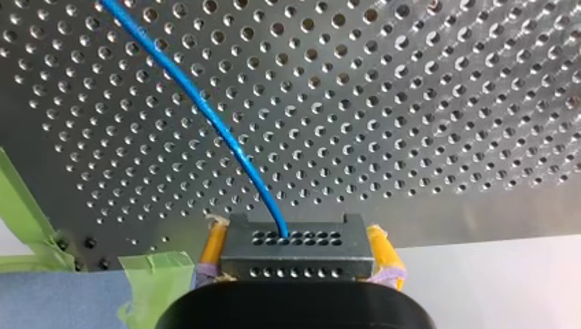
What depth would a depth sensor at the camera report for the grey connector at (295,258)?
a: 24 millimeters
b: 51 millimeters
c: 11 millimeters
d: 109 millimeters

d

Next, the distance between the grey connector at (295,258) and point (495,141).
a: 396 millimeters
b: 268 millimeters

b

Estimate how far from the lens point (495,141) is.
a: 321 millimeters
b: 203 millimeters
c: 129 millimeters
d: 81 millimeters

a

